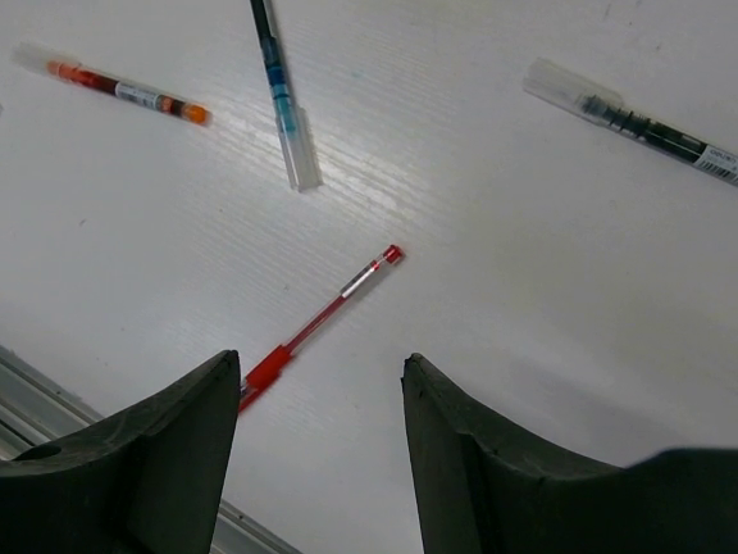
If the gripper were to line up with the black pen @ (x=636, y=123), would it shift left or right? Right
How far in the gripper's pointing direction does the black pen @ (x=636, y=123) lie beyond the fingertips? 124 mm
